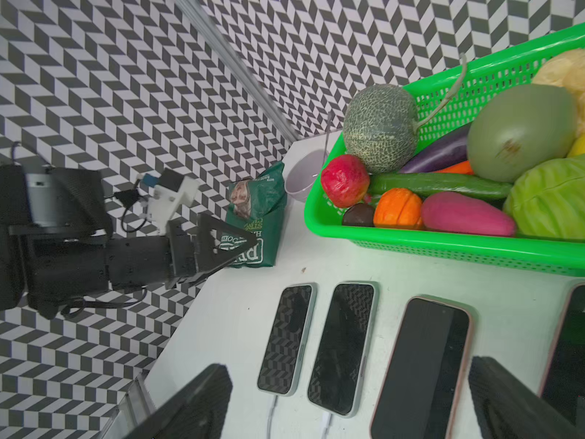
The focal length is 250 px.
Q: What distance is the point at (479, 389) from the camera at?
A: Maybe 6.8 cm.
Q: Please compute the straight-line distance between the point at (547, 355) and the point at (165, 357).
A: Somewhere around 64.2 cm.
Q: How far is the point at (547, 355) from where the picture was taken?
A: Maybe 17.9 cm.
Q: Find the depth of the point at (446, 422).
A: Approximately 19.9 cm.
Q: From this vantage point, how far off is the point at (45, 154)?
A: 51.0 cm or so.
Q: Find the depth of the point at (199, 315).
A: About 56.4 cm from the camera.
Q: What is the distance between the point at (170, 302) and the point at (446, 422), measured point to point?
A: Somewhere around 60.5 cm.
